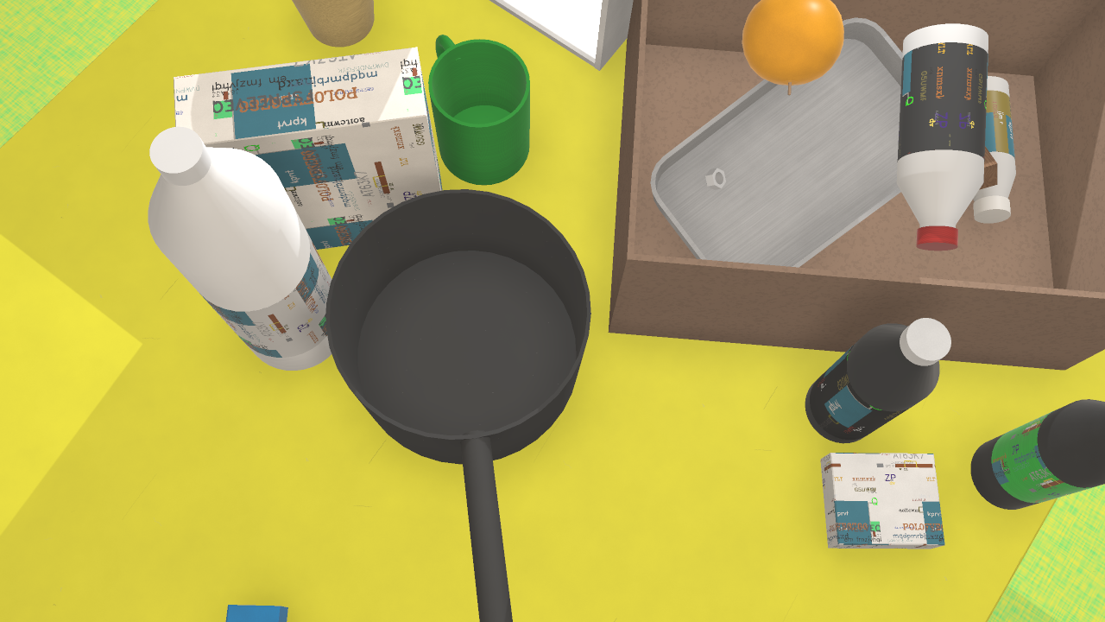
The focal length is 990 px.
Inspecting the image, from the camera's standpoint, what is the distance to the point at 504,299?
86.6 cm

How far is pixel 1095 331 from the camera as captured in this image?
76.4 cm

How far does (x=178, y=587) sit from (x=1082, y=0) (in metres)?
0.898

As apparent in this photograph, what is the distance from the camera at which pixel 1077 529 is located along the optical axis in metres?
1.516

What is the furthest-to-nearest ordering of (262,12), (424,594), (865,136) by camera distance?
(262,12)
(865,136)
(424,594)

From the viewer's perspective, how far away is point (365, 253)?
787 mm

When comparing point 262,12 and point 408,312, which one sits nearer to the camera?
point 408,312

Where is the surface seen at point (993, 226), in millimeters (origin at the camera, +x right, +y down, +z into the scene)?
(403, -77, 901)

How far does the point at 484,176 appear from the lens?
89.0cm

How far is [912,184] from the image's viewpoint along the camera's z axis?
75.6cm

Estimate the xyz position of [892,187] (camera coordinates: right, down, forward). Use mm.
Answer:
(294, -107, 854)

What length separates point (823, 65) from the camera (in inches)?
30.40

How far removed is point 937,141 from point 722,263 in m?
0.198

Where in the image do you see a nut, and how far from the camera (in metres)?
(718,178), 0.870 metres

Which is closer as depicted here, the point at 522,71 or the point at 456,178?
the point at 522,71

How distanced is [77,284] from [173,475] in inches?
7.75

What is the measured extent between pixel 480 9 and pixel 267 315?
416 mm

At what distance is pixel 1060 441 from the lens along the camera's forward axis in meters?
0.693

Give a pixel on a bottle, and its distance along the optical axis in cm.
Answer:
(942, 127), 74.3 cm
